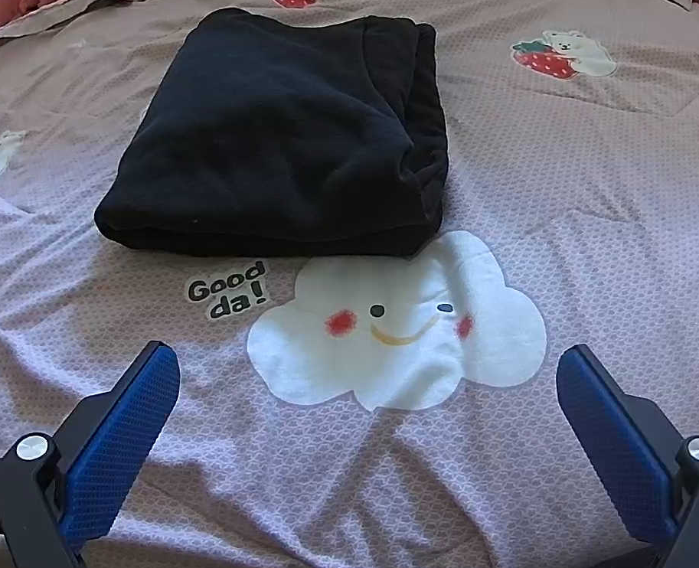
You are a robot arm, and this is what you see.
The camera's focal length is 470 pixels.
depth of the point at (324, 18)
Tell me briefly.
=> The point at (324, 18) is at a depth of 42.9cm.
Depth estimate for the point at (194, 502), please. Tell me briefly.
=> Measured from the camera, the point at (194, 502) is 18.8cm away.
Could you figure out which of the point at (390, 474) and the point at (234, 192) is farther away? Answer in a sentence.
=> In this photo, of the point at (390, 474) and the point at (234, 192), the more distant one is the point at (234, 192).
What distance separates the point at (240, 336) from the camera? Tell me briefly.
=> The point at (240, 336) sits 23.2cm from the camera.
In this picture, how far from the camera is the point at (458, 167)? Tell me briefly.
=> The point at (458, 167) is at a depth of 28.5cm.
